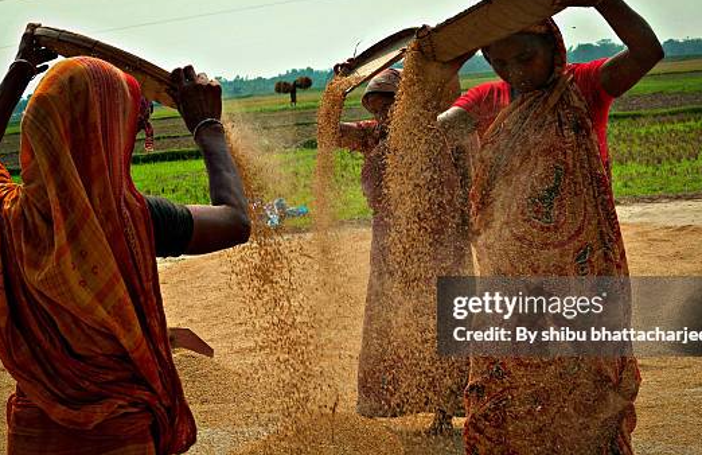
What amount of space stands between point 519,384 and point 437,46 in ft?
4.68

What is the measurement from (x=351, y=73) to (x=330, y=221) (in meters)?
1.18

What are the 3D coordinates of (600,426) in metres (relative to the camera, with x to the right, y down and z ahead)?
(0.86, 0.68, 3.80)

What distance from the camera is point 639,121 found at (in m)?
29.9

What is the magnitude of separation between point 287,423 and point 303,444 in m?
0.18

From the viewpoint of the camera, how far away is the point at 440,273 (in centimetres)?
573

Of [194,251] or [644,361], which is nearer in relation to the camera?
[194,251]

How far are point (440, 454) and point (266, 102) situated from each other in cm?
3738

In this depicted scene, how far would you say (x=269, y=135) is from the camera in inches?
243

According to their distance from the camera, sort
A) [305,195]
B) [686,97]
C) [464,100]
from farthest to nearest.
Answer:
[686,97] > [305,195] > [464,100]

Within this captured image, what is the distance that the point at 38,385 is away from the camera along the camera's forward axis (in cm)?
248

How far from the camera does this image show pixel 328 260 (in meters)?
6.47

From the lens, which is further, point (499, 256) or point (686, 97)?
point (686, 97)

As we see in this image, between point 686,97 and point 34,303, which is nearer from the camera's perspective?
point 34,303

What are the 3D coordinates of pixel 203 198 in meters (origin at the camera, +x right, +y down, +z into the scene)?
(-2.62, -0.51, 19.72)

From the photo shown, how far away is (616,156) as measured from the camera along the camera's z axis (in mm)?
22520

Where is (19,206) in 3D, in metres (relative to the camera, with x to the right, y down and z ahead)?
(-0.73, -0.05, 2.45)

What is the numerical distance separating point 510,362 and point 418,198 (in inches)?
71.7

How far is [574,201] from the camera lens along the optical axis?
151 inches

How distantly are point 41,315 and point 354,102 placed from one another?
30.7 metres

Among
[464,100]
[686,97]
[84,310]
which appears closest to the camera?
[84,310]

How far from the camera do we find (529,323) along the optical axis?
385 centimetres

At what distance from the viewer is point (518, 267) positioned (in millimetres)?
3929
